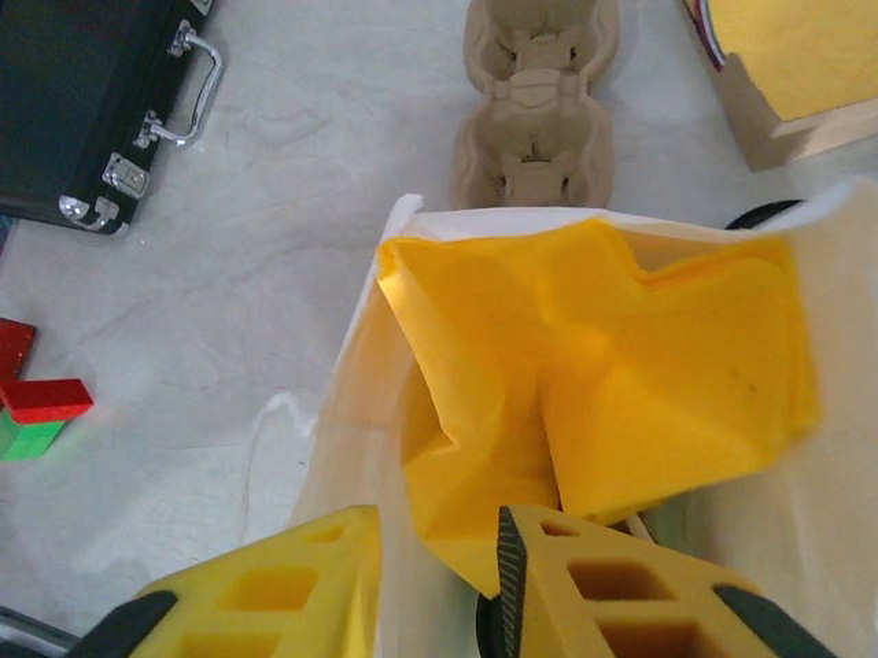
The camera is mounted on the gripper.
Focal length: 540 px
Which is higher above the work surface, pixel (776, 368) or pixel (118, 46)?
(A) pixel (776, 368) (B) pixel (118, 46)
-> (A) pixel (776, 368)
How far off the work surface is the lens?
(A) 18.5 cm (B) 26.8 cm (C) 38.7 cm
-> (C) 38.7 cm
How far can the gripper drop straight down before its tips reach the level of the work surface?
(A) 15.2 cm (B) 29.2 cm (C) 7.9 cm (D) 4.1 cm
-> (B) 29.2 cm
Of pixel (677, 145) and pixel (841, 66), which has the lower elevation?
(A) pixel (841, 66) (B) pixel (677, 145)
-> (B) pixel (677, 145)
